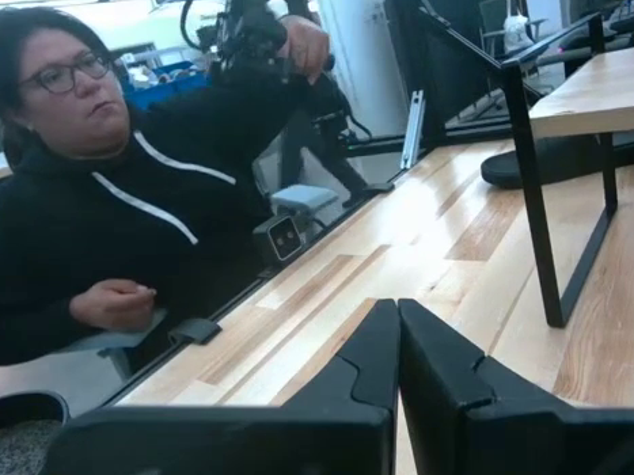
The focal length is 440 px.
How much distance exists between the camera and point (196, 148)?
61.4 centimetres

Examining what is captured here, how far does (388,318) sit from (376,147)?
2.831 ft

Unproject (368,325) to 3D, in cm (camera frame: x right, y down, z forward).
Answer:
(1.0, 1.8, 8.8)

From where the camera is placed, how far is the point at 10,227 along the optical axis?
1.709 ft

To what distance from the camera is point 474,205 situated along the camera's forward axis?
52.2cm

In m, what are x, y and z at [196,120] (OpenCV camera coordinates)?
(-0.163, -0.160, 0.618)

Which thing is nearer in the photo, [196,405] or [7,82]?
[196,405]

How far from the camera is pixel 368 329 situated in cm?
8.6

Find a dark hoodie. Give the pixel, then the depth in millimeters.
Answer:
[80,238], 530 millimeters

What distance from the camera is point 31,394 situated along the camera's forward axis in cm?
23.8

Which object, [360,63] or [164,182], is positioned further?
[360,63]

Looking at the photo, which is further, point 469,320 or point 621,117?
point 469,320

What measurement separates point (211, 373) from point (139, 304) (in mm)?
177

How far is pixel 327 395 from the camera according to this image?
0.199 feet

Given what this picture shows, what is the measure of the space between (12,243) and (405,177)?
52.8 cm

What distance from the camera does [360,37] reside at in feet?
12.898

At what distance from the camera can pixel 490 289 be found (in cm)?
35.5

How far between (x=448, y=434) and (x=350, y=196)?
2.122 ft
